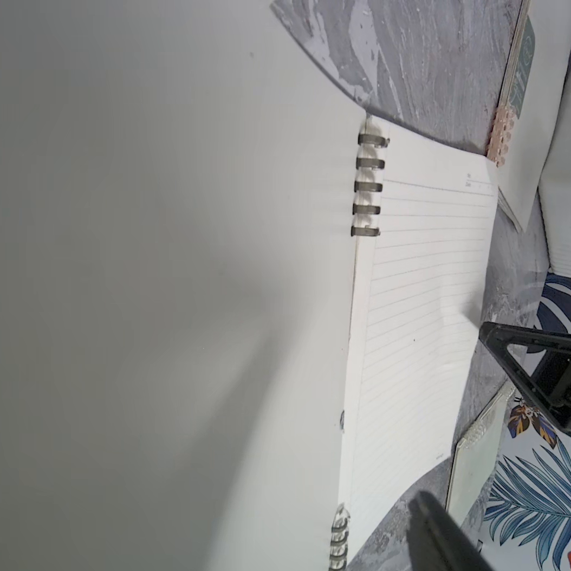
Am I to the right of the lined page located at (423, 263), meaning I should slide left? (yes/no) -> No.
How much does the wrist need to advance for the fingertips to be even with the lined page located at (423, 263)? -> 17 cm.
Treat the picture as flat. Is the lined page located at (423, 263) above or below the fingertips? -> Above.
